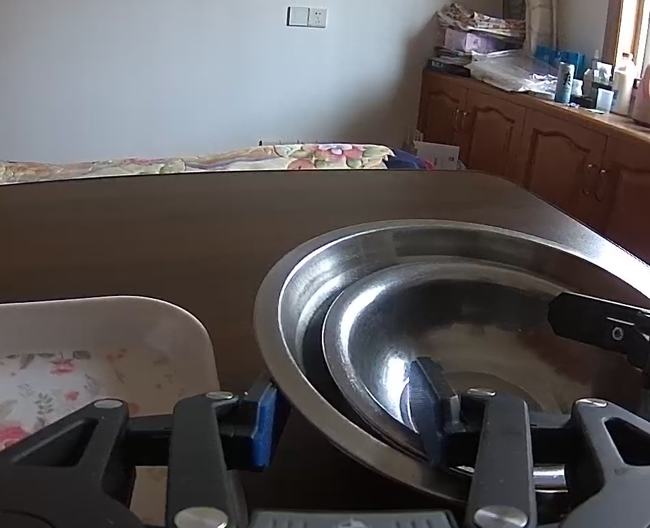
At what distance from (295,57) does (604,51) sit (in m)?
1.244

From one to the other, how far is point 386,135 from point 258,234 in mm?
2037

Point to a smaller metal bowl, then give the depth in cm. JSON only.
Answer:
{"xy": [459, 327], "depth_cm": 21.0}

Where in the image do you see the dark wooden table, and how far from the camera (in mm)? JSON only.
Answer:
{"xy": [91, 232], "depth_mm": 328}

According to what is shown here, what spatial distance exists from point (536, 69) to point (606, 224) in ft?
2.324

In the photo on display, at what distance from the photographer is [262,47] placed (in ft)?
6.350

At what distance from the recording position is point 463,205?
1.437ft

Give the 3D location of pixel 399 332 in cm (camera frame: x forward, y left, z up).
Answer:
(19.9, -2.9, -2.7)

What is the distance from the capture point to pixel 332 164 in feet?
4.460

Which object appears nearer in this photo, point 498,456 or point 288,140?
point 498,456

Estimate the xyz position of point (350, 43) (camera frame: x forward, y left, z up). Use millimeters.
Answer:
(2035, -101, 941)

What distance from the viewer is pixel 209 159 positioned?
4.452 ft

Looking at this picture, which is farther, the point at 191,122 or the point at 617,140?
the point at 191,122

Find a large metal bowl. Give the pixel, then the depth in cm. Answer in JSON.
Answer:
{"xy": [350, 252], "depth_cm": 19.7}

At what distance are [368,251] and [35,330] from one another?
0.462 ft

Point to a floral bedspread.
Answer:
(159, 164)

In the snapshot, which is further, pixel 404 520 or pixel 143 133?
pixel 143 133

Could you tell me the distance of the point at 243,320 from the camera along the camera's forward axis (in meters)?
0.251

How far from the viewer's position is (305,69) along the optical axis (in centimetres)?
203.0

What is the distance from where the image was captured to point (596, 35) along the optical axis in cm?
160.9

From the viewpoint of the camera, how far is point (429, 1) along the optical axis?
6.675 feet

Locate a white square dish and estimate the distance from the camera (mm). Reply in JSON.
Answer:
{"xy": [9, 375], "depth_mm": 170}
